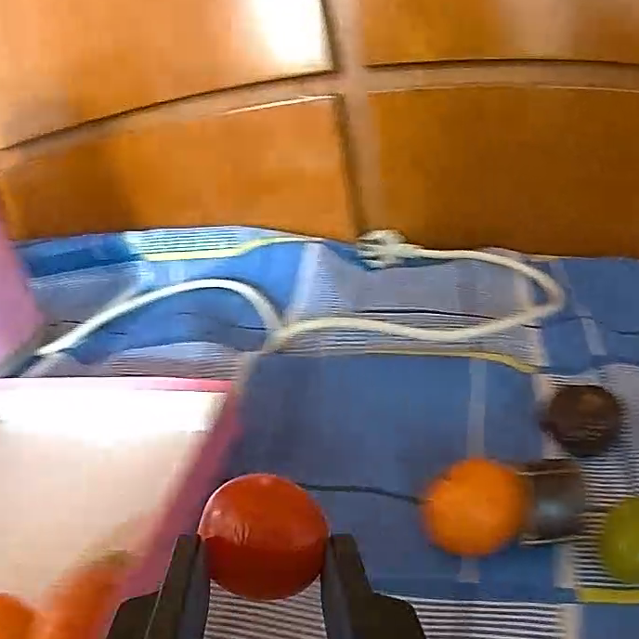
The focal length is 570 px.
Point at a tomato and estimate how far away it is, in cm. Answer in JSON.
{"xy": [263, 530], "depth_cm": 11.5}
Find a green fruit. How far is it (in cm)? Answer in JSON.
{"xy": [634, 547], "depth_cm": 16.8}
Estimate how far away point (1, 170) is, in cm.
52.3
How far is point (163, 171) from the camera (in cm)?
48.1
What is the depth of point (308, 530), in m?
0.117
